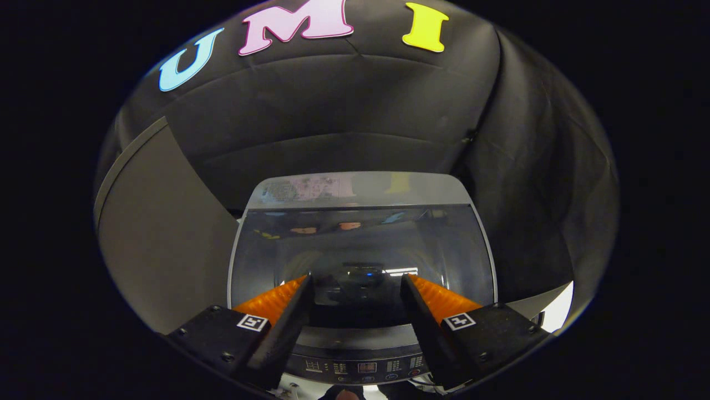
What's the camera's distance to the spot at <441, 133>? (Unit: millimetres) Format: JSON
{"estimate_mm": 604}
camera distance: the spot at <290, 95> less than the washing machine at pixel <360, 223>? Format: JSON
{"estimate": false}
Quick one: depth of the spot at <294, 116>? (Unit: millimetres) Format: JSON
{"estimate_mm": 497}
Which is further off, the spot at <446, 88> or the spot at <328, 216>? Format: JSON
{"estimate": "spot at <446, 88>"}
